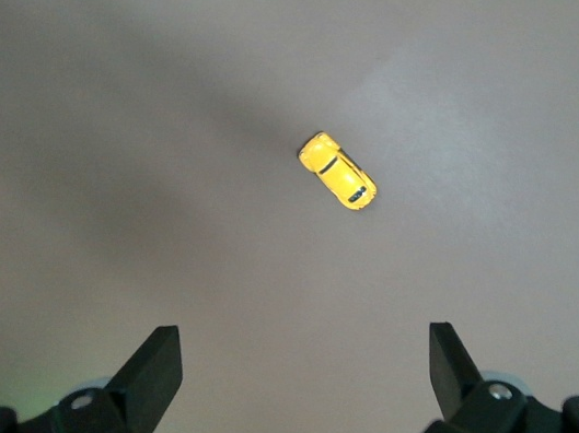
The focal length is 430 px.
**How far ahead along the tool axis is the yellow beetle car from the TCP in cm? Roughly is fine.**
roughly 35 cm

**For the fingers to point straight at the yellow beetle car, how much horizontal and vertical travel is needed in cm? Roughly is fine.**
right: 0 cm; up: 4 cm

